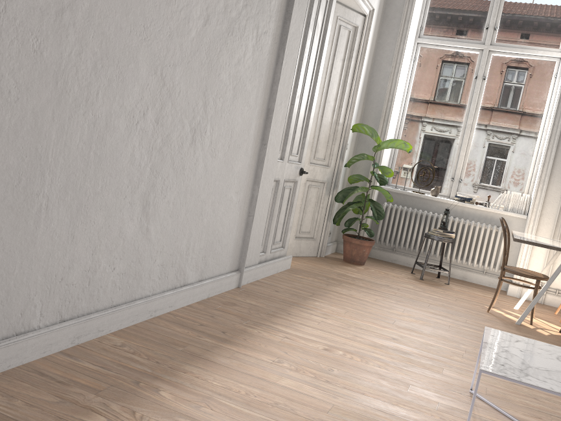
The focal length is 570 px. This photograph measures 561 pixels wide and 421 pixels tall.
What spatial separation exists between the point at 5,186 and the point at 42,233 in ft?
1.05

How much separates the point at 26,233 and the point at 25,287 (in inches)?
9.9

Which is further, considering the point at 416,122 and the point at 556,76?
the point at 416,122

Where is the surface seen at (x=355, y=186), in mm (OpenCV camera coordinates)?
(882, -287, 6812)

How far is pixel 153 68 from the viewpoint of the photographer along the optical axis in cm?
303

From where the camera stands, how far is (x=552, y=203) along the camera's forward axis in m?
6.56

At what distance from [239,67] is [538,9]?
480cm

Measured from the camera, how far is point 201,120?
11.9ft

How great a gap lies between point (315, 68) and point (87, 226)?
3288 mm

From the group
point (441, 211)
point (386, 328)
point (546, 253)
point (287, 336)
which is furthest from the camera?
point (441, 211)

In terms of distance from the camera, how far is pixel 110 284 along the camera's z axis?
3.09 metres

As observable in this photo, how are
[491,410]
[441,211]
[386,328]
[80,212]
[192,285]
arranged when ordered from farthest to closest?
[441,211] > [386,328] > [192,285] > [491,410] > [80,212]

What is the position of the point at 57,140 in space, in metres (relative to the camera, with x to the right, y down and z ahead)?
(-0.98, -0.31, 2.50)

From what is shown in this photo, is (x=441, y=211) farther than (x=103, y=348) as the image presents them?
Yes

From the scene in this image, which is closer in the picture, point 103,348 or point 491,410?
point 103,348

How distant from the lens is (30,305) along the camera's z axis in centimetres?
256

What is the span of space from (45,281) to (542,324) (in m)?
4.68

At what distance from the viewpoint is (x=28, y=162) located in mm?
2370

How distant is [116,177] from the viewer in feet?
9.65

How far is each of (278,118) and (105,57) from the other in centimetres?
226

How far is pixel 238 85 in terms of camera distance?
3986mm

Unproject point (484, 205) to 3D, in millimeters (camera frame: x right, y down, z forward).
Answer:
(2523, -60, 7187)

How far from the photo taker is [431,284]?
6.46 metres
